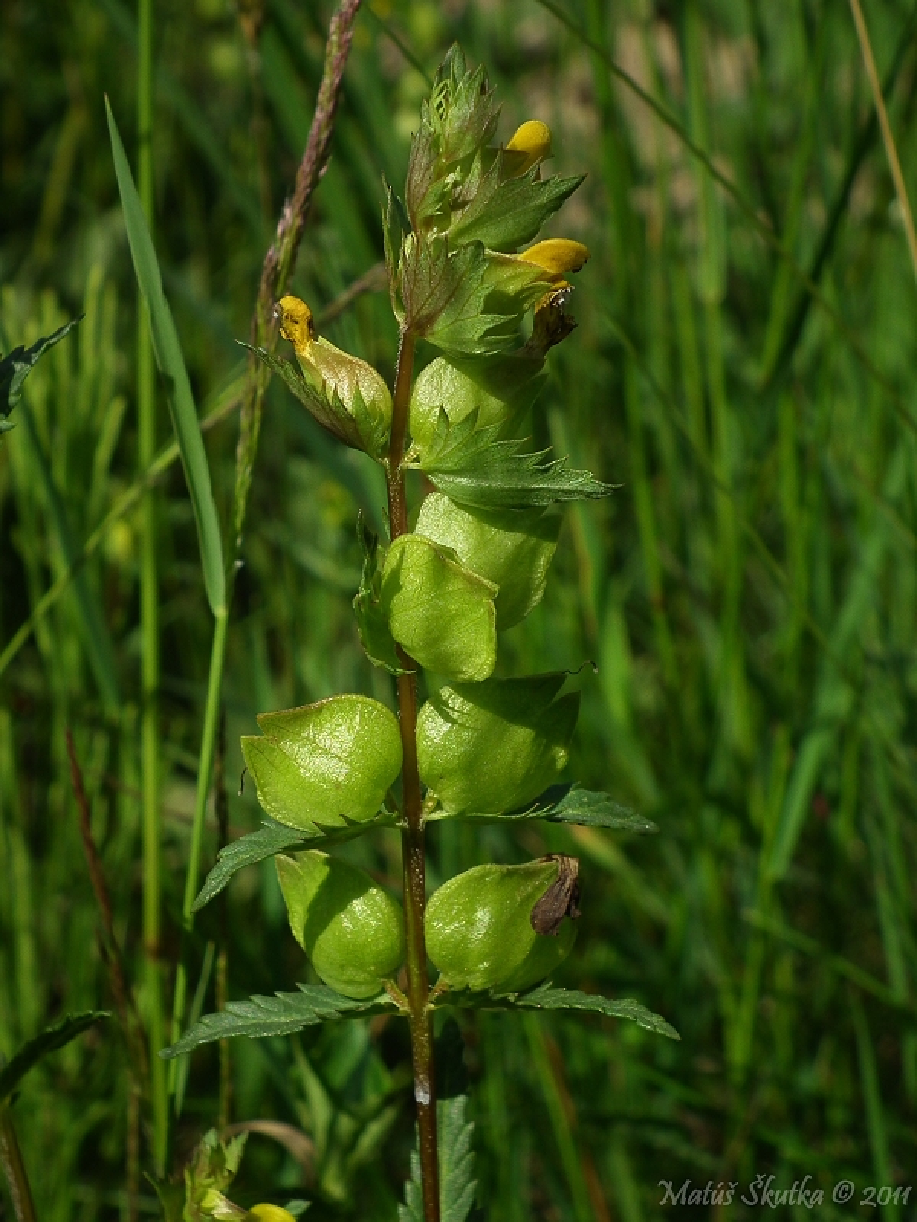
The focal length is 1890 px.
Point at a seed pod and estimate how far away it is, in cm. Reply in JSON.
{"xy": [503, 924], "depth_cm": 17.7}
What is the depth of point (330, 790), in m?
0.173
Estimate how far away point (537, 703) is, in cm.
17.9
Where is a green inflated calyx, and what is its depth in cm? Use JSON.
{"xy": [324, 761], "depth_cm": 17.3}
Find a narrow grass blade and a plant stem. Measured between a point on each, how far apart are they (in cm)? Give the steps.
Narrow grass blade: pixel (174, 375), depth ≈ 21.5 cm
Plant stem: pixel (196, 836), depth ≈ 20.6 cm
Gap across the image ≈ 5.2 cm
Depth gap = 21.5 - 20.6 = 0.9 cm
Distance = √(gap across the image² + depth gap²) = √(5.2² + 0.9²) = 5.3 cm
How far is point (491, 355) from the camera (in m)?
0.173
